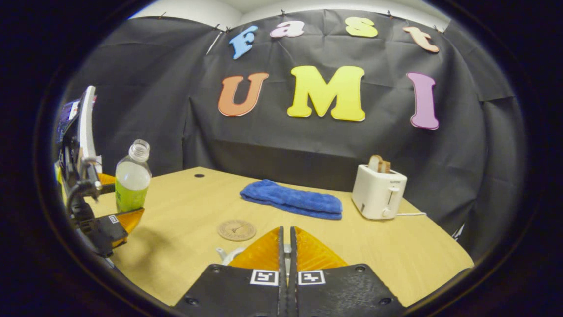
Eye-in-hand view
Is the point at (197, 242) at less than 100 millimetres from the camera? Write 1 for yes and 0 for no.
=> 0
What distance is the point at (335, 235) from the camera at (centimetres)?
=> About 34.2 centimetres
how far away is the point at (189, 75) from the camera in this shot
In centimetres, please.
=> About 88.1 centimetres
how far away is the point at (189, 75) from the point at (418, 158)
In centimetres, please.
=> About 152.1 centimetres
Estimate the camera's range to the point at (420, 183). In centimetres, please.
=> About 48.0 centimetres
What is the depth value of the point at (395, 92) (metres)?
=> About 0.491 metres
